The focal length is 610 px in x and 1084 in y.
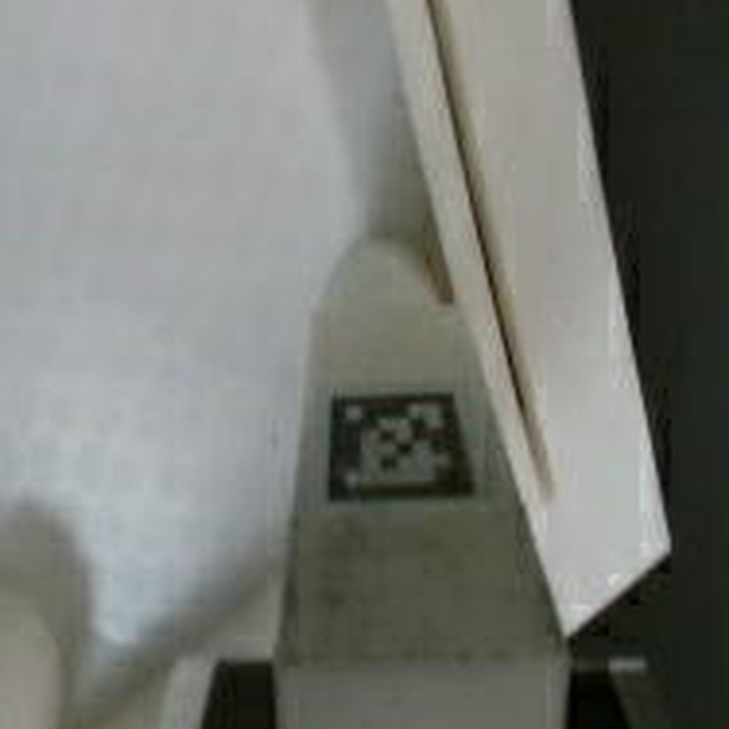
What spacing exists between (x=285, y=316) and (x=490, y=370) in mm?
52

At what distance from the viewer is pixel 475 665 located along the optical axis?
6.2 centimetres

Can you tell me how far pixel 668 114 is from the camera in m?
0.15

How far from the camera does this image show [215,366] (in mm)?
153

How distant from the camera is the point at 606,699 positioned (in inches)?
3.03

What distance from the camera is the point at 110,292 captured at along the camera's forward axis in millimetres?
149

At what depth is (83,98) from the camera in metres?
0.14

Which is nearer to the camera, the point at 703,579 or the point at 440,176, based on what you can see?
the point at 440,176

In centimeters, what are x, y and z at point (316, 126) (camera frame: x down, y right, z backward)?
(-3.1, -1.1, -14.3)

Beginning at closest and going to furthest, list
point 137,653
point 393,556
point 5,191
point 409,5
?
point 393,556, point 409,5, point 5,191, point 137,653

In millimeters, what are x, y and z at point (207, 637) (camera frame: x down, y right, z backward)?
(42, -42, -165)

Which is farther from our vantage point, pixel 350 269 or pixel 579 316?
pixel 350 269

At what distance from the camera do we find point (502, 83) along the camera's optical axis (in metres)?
0.12

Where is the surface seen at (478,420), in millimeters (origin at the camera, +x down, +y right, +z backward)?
(5, 17, -89)

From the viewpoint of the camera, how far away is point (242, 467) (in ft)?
0.52

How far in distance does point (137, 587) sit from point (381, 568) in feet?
0.37

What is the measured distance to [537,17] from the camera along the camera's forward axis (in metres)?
0.11

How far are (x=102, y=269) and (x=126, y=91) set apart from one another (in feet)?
0.08

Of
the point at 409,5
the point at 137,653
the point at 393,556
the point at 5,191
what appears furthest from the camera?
the point at 137,653

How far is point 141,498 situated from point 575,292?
0.11m

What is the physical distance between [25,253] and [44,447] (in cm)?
2.8

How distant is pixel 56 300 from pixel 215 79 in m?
0.05

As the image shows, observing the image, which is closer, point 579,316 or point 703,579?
point 579,316
